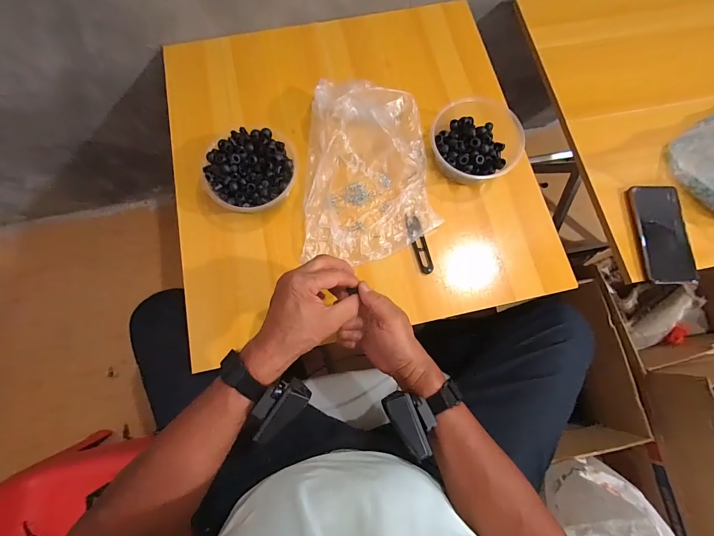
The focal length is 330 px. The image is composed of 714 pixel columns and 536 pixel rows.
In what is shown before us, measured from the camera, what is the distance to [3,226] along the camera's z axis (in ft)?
3.53

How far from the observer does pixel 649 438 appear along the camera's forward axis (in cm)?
70.1

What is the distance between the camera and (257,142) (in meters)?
0.51

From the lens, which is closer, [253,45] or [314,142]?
[314,142]

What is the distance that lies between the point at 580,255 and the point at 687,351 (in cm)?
37.6

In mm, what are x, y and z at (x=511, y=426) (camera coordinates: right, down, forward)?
(235, 240, 498)

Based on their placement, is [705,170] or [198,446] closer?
[198,446]

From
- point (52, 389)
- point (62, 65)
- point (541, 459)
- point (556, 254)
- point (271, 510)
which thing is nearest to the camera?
point (271, 510)

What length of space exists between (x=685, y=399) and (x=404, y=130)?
766 millimetres

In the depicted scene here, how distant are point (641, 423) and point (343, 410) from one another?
66.3 cm

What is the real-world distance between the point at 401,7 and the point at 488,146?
362mm

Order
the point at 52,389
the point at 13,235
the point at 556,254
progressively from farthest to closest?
the point at 13,235
the point at 52,389
the point at 556,254

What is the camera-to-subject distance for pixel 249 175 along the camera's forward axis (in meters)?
0.51

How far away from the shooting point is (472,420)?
36.8 centimetres

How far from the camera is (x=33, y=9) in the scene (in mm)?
529

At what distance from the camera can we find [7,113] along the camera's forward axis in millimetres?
720

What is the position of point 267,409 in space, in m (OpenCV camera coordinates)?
(-0.093, 0.147, 0.341)

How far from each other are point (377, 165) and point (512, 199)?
0.23 m

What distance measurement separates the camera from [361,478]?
0.33 metres

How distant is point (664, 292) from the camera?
82.9cm

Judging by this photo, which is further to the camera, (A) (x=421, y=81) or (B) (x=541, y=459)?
(A) (x=421, y=81)

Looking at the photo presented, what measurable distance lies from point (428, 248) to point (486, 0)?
55.4 centimetres

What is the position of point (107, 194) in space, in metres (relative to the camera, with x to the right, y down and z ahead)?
(-0.772, -0.226, 1.015)
